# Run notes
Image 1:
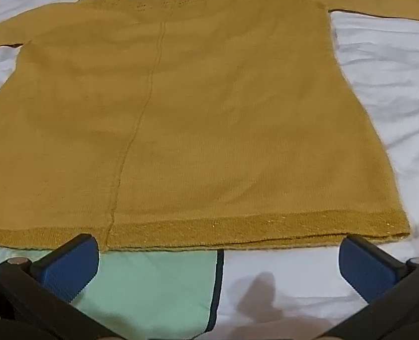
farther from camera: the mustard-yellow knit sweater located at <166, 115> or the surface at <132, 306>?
The mustard-yellow knit sweater located at <166, 115>.
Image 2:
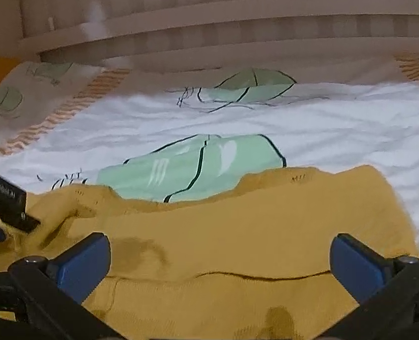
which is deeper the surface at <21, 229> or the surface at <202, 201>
The surface at <202, 201>.
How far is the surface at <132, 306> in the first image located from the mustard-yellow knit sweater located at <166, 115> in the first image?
Roughly 6.6 inches.
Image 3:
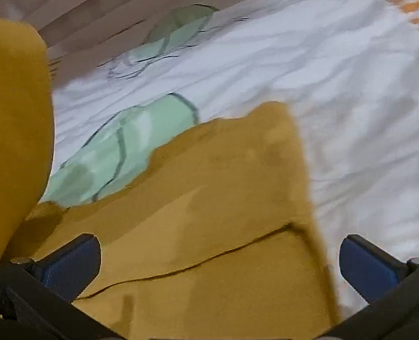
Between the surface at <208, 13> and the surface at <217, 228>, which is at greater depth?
The surface at <208, 13>.
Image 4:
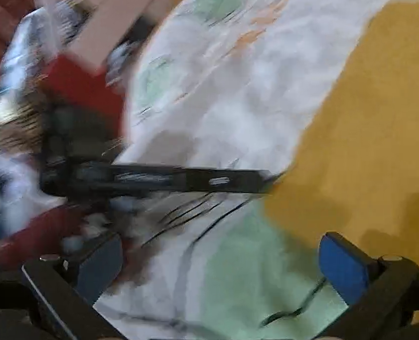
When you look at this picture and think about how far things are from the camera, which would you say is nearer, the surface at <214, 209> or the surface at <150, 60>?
The surface at <214, 209>.
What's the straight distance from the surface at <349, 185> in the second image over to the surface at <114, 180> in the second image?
Roughly 10.4 inches.
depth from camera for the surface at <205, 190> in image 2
Roughly 14.4 inches.
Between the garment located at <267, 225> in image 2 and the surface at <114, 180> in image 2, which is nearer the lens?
The garment located at <267, 225> in image 2.
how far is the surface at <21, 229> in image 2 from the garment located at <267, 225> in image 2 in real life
Roughly 8.1 inches.
